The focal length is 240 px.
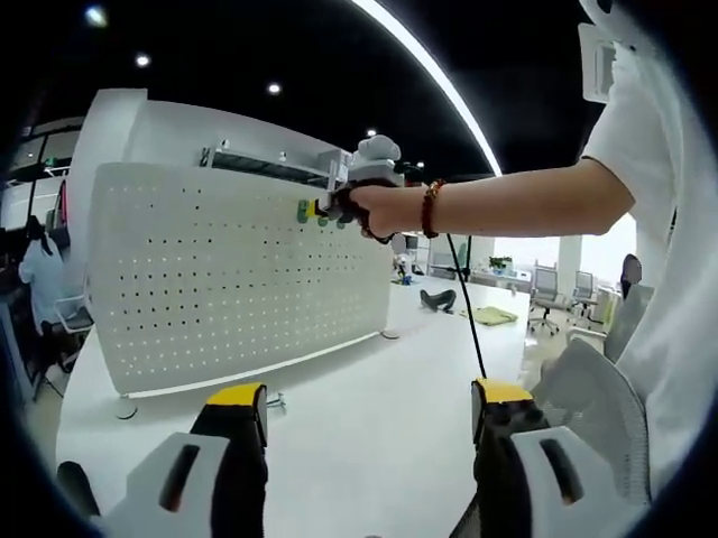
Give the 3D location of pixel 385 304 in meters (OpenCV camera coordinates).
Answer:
(0.061, 0.089, 0.702)

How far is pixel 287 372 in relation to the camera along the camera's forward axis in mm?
434

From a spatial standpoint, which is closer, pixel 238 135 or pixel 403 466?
pixel 403 466

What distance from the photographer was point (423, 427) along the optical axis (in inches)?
12.00

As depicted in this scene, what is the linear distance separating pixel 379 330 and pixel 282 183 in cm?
49.9

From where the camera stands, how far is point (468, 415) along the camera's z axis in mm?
327

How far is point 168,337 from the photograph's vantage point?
0.889 ft

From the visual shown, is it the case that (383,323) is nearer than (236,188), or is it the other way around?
(236,188)

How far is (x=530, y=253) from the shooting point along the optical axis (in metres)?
4.463

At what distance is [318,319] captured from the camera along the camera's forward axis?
51.4 cm

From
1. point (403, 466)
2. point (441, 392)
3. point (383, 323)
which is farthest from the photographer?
point (383, 323)

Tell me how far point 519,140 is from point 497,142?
0.414 metres

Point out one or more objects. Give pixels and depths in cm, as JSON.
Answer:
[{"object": "white counter", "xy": [370, 381], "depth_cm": 43.7}]

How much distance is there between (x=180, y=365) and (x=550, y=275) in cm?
414.3

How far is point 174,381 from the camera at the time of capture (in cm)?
27.5

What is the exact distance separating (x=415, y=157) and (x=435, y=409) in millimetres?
4756

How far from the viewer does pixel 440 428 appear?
300 millimetres

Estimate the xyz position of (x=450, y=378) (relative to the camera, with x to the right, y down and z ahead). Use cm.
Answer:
(18.5, 22.5, 45.5)
